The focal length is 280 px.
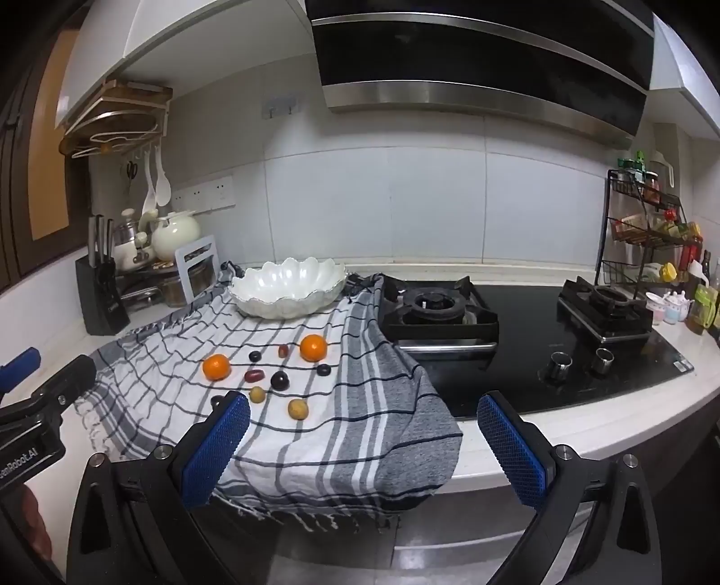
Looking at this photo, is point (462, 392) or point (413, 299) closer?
point (462, 392)

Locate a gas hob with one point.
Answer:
[439,311]

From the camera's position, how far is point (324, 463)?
26.0cm

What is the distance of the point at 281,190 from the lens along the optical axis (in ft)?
2.225

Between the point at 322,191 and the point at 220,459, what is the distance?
2.284 ft

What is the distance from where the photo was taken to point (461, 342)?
1.401ft

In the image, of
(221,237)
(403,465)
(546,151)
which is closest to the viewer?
(403,465)

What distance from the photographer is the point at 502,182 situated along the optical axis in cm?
61.3

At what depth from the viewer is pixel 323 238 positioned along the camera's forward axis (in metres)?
0.733

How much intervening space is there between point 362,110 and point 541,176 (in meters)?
0.509

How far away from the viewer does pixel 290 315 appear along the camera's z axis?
54.0 cm

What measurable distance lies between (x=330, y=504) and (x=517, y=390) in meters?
0.286

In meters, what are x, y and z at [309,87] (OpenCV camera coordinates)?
(-0.143, -0.579, 0.541)

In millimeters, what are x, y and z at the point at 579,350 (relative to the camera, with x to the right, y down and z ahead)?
(393, 76, 390)

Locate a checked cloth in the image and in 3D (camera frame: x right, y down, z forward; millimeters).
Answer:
(360, 405), at (-4, 120, 331)

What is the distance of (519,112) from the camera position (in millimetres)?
451

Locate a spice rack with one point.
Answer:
(648, 234)

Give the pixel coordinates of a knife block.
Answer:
(100, 295)

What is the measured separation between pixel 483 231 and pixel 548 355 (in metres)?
0.407

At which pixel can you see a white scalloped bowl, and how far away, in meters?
[288, 286], 0.705 meters

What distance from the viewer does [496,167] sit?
59.7 cm

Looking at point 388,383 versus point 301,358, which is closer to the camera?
point 388,383
